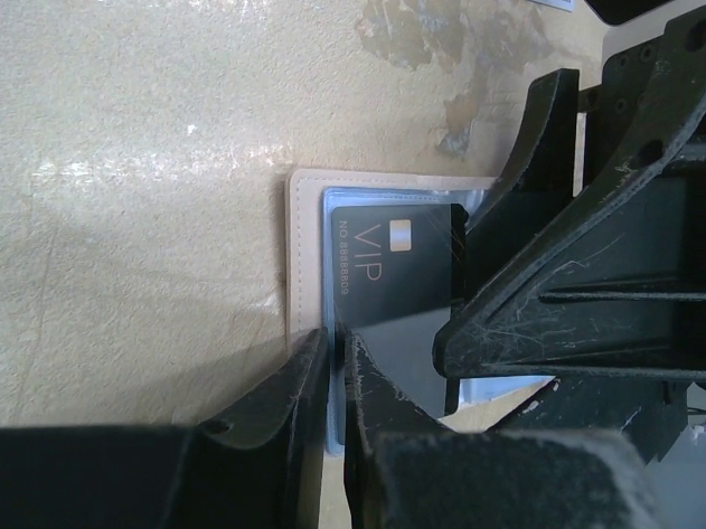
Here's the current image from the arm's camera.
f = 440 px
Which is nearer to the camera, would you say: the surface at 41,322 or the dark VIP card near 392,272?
The surface at 41,322
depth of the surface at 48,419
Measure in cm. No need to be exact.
11 cm
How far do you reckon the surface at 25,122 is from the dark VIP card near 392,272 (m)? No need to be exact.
0.11 m
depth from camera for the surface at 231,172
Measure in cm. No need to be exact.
13 cm
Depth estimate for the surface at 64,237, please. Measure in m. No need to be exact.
0.11 m
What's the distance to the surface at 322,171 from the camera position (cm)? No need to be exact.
15 cm
